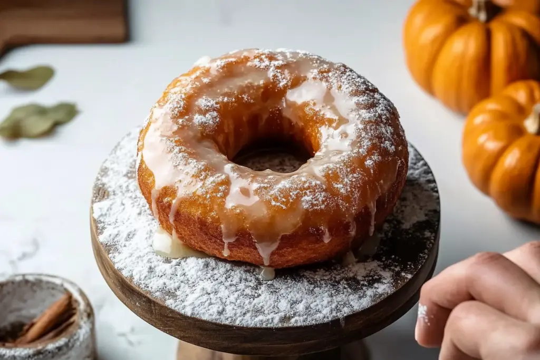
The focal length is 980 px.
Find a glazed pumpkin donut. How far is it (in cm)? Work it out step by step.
Position in the image: (270, 196)
Opposite edges: (138, 157), (406, 159)
Apparent span = √((406 - 138)² + (159 - 157)²) = 268 px
Real span ≈ 10.4 cm
Distance from the camera = focal length × real span / apparent span = 980 × 10.4 / 268 = 38.0 cm
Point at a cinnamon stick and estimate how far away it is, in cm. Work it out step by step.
Position in the image: (47, 320)
Opposite edges: (16, 344), (71, 300)
Apparent span = √((71 - 16)² + (344 - 300)²) = 70 px
Real span ≈ 3.1 cm
Distance from the camera = focal length × real span / apparent span = 980 × 3.1 / 70 = 43.4 cm
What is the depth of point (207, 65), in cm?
41.6
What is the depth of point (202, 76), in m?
0.409
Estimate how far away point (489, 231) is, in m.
0.496
